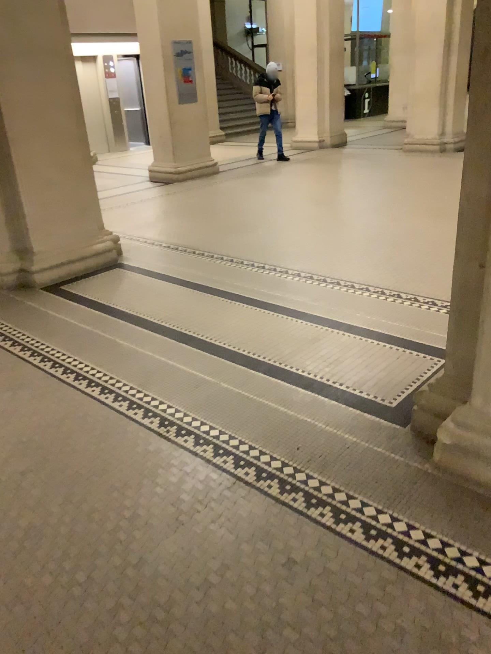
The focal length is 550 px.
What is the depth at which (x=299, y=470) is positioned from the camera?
7.32ft

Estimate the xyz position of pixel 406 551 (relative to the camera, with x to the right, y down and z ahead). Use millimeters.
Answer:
(538, 770, 1812)

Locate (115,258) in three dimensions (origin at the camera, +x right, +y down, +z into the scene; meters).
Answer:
(-1.18, -0.56, 4.98)

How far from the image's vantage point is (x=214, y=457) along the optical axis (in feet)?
7.70

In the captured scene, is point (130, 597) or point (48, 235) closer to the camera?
point (130, 597)

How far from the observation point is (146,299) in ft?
13.5

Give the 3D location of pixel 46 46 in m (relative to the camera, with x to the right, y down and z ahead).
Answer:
(-1.53, -2.11, 4.22)

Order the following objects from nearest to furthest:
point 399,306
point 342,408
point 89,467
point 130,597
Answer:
point 130,597, point 89,467, point 342,408, point 399,306

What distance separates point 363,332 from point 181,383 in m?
1.17

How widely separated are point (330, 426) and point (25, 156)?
3324 millimetres

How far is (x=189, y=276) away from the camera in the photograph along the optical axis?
4.51 metres

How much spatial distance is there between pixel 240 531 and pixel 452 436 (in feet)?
2.91

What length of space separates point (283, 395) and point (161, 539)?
1046 mm

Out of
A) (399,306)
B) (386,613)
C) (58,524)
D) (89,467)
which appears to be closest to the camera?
(386,613)

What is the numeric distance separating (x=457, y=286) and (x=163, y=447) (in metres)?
1.42

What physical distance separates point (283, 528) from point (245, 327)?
5.80ft

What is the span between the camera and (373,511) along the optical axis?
1993 millimetres

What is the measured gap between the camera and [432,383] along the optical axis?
2.38 m

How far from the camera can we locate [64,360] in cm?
327

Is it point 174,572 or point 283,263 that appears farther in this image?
point 283,263

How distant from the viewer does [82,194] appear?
15.6 feet

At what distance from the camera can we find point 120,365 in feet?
10.4

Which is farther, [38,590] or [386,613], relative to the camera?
[38,590]
